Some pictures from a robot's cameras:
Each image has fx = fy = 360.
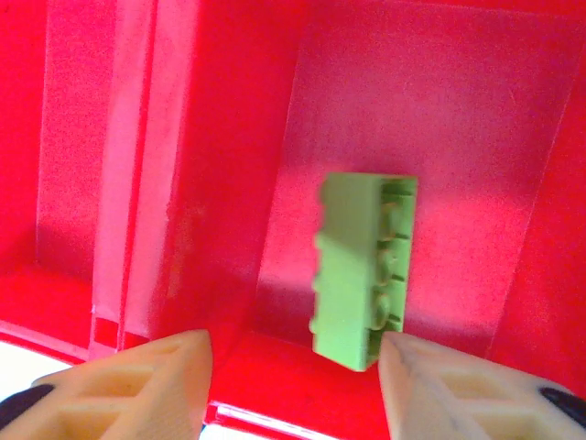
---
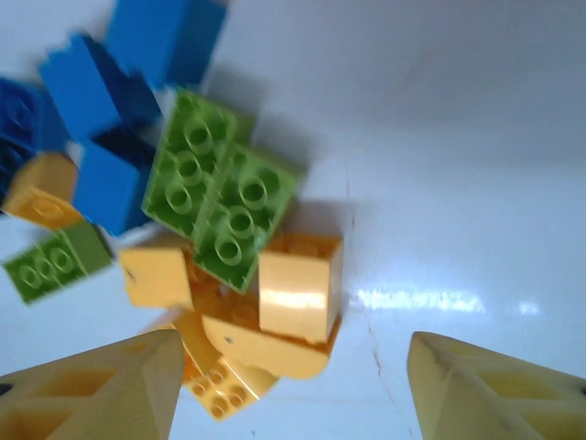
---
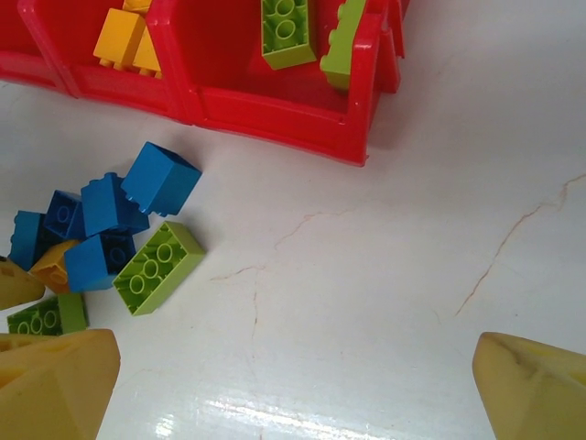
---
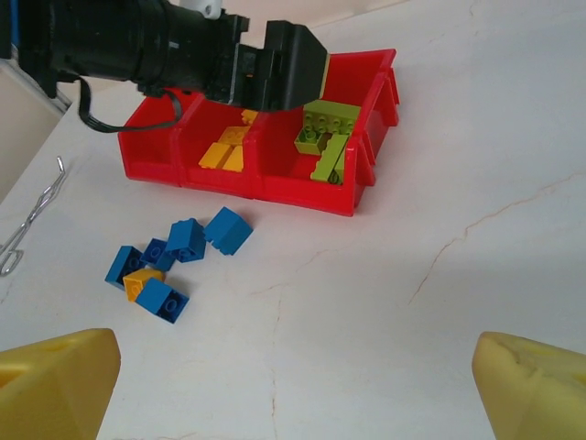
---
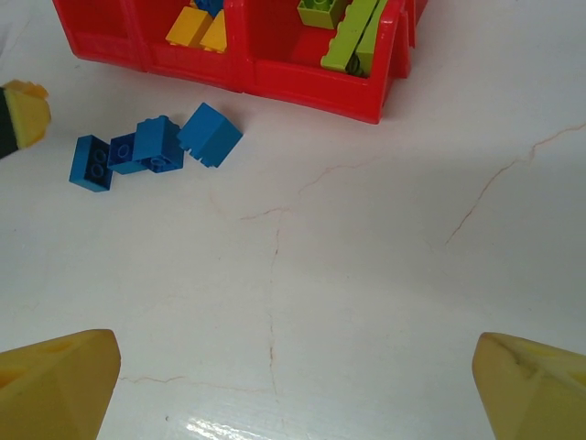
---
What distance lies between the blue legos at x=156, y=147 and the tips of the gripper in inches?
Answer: 11 inches.
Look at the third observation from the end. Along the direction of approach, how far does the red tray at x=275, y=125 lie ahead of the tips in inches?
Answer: 5 inches.
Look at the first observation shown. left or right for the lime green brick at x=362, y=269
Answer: Right.
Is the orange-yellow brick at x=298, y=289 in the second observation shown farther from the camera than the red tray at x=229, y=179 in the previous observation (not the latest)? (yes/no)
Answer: No.
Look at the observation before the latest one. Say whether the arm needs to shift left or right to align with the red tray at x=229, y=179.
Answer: Left.
